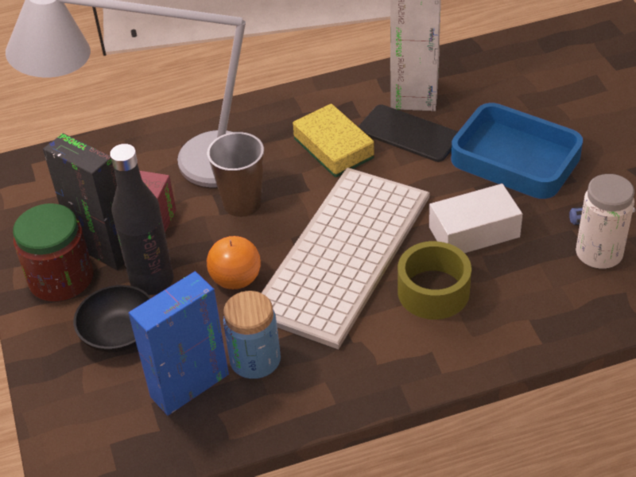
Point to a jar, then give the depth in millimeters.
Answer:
[52,252], 1476 millimeters

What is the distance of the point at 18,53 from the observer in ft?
4.971

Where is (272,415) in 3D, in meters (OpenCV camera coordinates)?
(-0.056, 0.215, 1.400)

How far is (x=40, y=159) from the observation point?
174.3 centimetres

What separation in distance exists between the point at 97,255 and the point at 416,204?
0.450 m

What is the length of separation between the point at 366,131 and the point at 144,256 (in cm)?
43.1

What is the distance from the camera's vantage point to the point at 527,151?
1.699 metres

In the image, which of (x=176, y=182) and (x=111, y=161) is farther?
(x=176, y=182)

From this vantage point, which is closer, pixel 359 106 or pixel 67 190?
pixel 67 190

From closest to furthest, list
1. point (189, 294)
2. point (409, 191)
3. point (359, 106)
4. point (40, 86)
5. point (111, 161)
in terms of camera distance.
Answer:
point (189, 294) → point (111, 161) → point (409, 191) → point (359, 106) → point (40, 86)

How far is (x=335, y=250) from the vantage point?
61.53 inches

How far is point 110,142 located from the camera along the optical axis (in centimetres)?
176.2

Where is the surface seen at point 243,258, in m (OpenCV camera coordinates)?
(-0.097, 0.026, 1.501)

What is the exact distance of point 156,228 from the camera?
1.469 meters

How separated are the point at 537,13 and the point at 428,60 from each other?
5.555 feet

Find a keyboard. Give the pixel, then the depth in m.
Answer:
[343,256], 1.552 m

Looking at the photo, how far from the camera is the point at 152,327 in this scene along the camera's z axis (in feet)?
4.236

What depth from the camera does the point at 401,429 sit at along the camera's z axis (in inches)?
55.34

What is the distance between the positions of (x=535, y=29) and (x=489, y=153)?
32.0 centimetres
